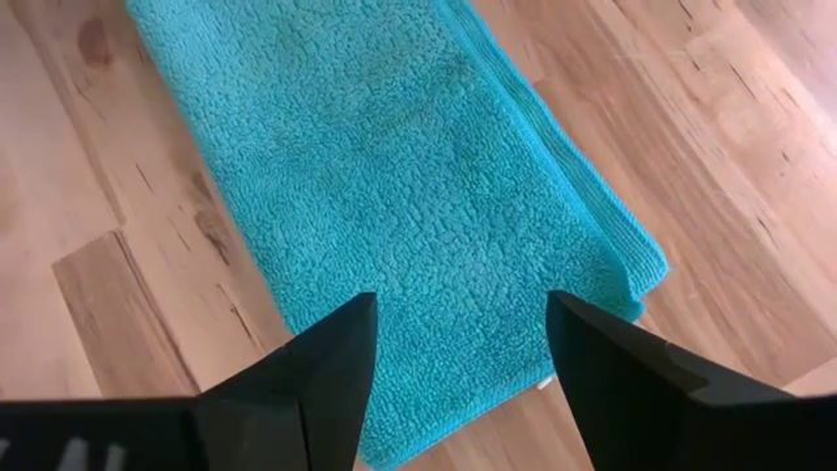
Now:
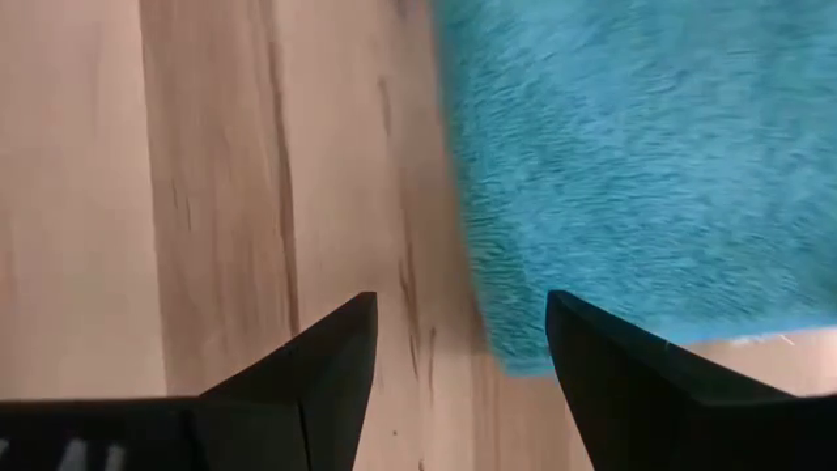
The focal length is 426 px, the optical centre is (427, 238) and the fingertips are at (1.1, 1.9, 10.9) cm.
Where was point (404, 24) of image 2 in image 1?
[232, 267]
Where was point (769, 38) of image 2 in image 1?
[463, 178]
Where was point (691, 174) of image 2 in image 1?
[455, 282]
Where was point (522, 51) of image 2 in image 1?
[305, 261]
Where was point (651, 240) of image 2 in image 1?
[447, 338]
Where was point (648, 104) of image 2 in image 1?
[406, 249]
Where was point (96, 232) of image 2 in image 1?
out of view
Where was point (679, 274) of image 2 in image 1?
[476, 353]
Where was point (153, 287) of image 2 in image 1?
out of view
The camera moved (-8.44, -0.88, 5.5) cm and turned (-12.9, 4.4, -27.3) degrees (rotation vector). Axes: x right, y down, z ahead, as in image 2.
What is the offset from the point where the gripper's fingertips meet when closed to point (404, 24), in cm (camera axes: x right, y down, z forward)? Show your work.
In image 1: (232, 267)
Lens distortion: small
Without the rotation = (232, 267) rotated by (12.9, -4.4, 27.3) degrees = (217, 65)
Parallax in x = 217 - 404 = -187 px
Pixels from centre = 217 - 427 = -210 px
Depth = (focal length * move right - pixels from centre * move ahead) / parallax = (426 * (-8.44) - (-210) * 5.5) / (-187) = (-3595.44 - (-1155)) / (-187) = -2440.44 / (-187) = 13.1 cm
Right of the camera = (x - centre x) * depth / focal length = (404 - 427) * 13.1 / 426 = -0.7 cm
Down from the camera = (y - centre y) * depth / focal length = (24 - 238) * 13.1 / 426 = -6.6 cm
Offset = (right, down, depth) - fingertips = (-0.7, -6.6, 13.1) - (1.1, 1.9, 10.9) = (-1.8, -8.5, 2.2) cm
Would closing now pinch that exact spot? no
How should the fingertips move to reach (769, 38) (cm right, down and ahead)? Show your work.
In image 1: (463, 178)
Lens distortion: small
Without the rotation = (463, 178) rotated by (12.9, -4.4, 27.3) degrees = (480, 97)
Parallax in x = 480 - 769 = -289 px
Pixels from centre = 480 - 427 = 53 px
Depth = (focal length * move right - pixels from centre * move ahead) / parallax = (426 * (-8.44) - 53 * 5.5) / (-289) = (-3595.44 - 291.5) / (-289) = -3886.94 / (-289) = 13.4 cm
Right of the camera ≈ 10.9 cm
Down from the camera ≈ -6.4 cm
Offset = (right, down, depth) - fingertips = (10.9, -6.4, 13.4) - (1.1, 1.9, 10.9) = (9.8, -8.3, 2.5) cm
Would closing now pinch that exact spot? no
